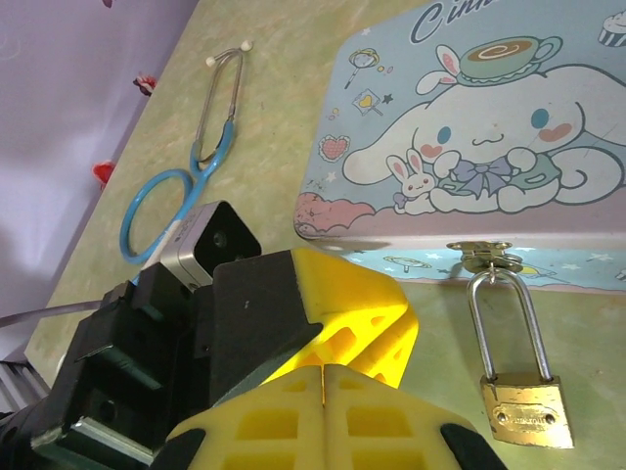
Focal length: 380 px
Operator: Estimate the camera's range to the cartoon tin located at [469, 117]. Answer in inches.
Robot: 6.0 inches
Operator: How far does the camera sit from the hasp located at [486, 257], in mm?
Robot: 150 millimeters
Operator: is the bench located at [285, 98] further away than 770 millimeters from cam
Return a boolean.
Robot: false
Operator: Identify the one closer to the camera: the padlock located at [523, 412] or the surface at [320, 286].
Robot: the surface at [320, 286]
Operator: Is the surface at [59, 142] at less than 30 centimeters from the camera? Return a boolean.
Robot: false
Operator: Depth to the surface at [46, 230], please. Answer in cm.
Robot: 58.7 centimeters
